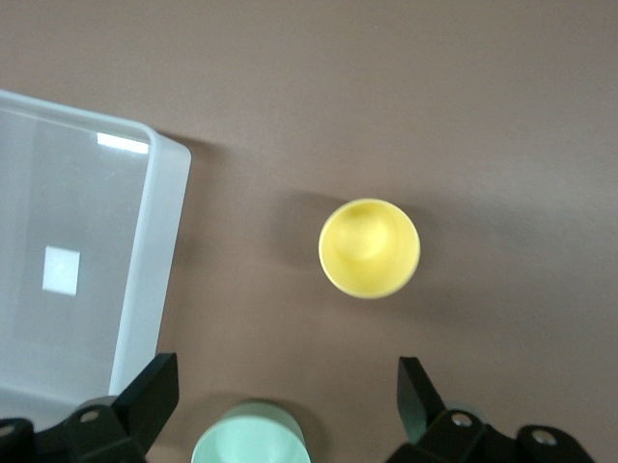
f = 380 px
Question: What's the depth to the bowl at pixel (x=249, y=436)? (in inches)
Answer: approximately 16 in

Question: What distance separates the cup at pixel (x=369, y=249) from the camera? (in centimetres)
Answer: approximately 37 cm

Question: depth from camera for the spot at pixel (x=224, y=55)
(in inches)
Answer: approximately 14 in

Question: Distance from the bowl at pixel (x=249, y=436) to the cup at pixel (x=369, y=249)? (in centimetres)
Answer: approximately 24 cm

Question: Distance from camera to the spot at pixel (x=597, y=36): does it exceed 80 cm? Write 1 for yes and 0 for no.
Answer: 0

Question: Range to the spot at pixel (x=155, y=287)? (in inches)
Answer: approximately 14 in

